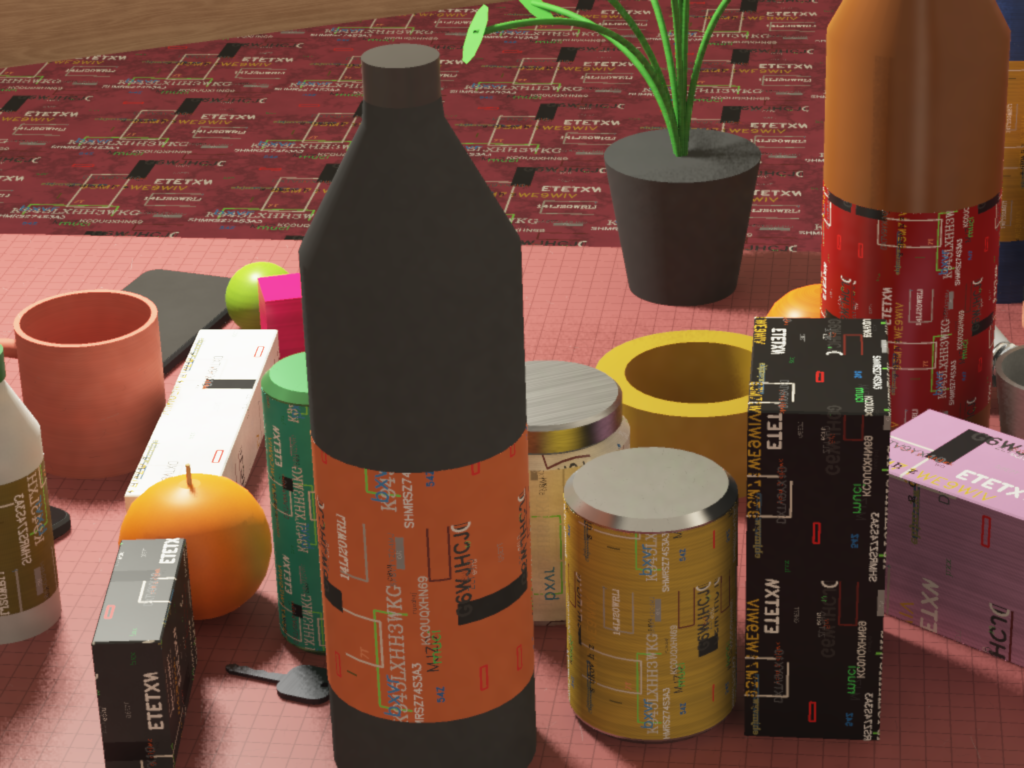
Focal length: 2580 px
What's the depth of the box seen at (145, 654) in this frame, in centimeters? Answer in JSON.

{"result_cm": 107.8}

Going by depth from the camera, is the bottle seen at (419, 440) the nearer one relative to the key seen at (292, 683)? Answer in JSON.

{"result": true}

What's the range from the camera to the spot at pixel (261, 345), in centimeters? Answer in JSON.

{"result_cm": 141.7}

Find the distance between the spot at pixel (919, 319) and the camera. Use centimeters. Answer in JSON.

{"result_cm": 126.6}

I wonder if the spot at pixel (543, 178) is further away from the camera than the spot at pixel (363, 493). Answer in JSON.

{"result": true}

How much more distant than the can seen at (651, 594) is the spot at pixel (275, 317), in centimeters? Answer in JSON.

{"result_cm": 37.1}

